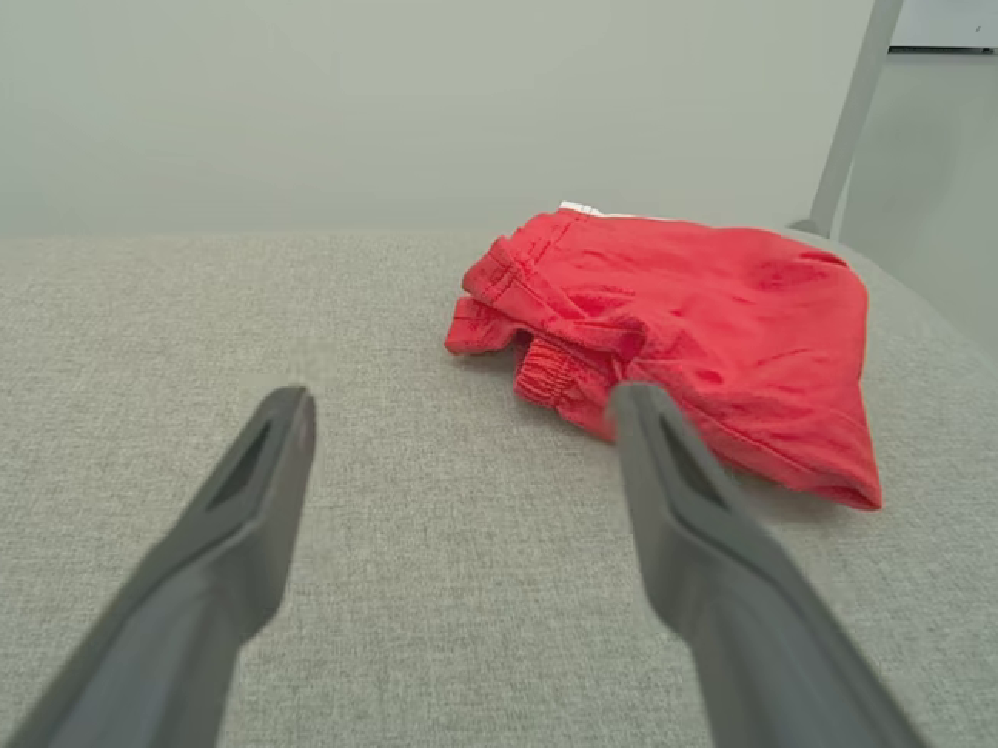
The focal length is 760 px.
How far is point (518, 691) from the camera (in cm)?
20.4
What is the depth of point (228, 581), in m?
0.08
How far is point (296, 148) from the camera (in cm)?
68.9
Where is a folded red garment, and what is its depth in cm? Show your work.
Position in the image: (713, 327)
Opposite edges: (465, 274), (860, 383)
Size in pixels = sqrt((860 - 465)**2 + (383 - 274)**2) = 410 px
Actual size ~ 14.4 cm
Depth = focal length * actual size / size in pixels = 760 * 14.4 / 410 = 26.7 cm
